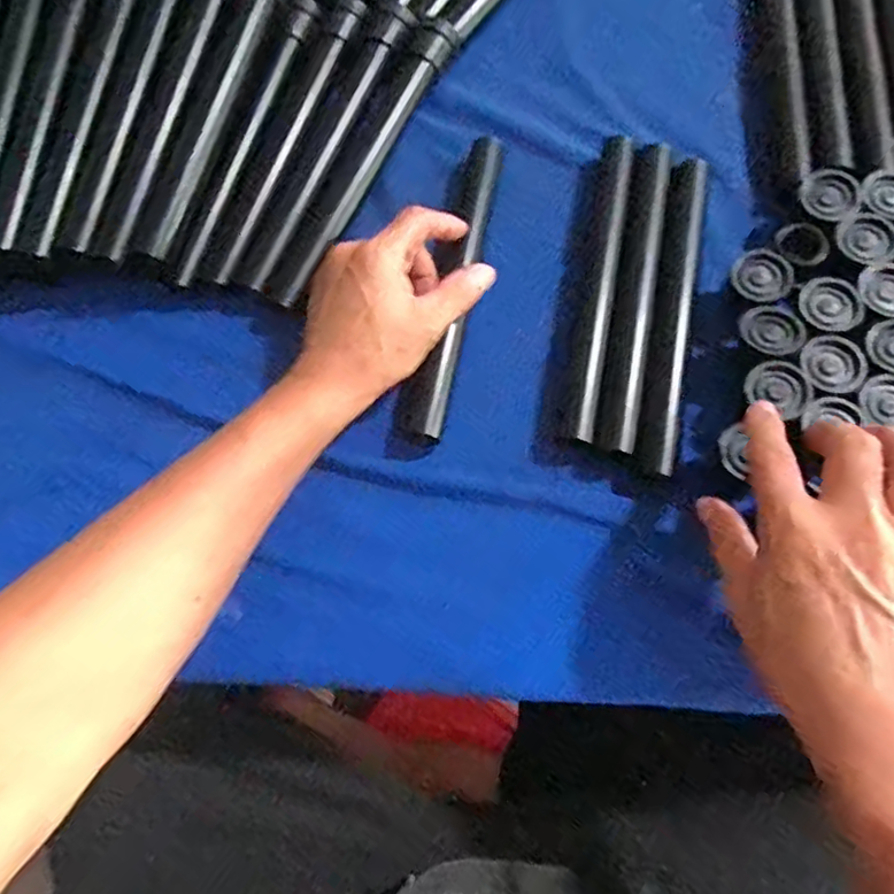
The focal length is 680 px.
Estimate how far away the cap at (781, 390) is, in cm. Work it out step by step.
Endpoints: (747, 374), (808, 400)
Physical span ≈ 3.8 cm
Span in the image = sqrt((808 - 747)^2 + (400 - 374)^2) = 66 px
Distance = focal length * physical span / span in the image = 680 * 3.8 / 66 = 39.2 cm
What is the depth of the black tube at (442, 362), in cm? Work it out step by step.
Endpoints: (483, 137), (416, 440)
Physical span ≈ 20.3 cm
Span in the image = sqrt((483 - 416)^2 + (440 - 137)^2) = 310 px
Distance = focal length * physical span / span in the image = 680 * 20.3 / 310 = 44.5 cm
